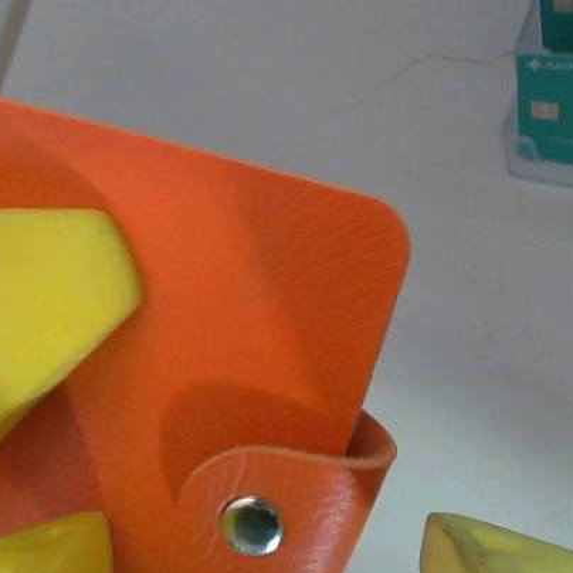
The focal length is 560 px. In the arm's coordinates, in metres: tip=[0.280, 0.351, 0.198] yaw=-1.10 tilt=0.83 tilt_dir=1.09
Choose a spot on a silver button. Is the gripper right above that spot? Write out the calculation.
Silver button: at (250, 521)
Spot straight below the gripper: (266, 539)
Error right in the picture ≈ 0.006 m, after correcting for the viewing angle (in raw pixels, the point is left of the landing spot)
Error up in the picture ≈ 0.005 m
Picture right, in the arm's axes = (cos(yaw), sin(yaw)) = (cos(-1.10), sin(-1.10)) = (0.454, -0.891)
Picture up, in the arm's axes = (-sin(yaw), cos(yaw)) = (0.891, 0.454)
Move = error right × picture right + error up × picture up = 0.006 × (0.454, -0.891) + 0.005 × (0.891, 0.454) = (0.007, -0.003) m
Goal = tip + move = (0.280, 0.351) + (0.007, -0.003) = (0.287, 0.348) m
Length of the move = √(0.007² + (-0.003)²) = 0.008 m
Lined up (within 0.02 m)? 0.008 < 0.02, so yes
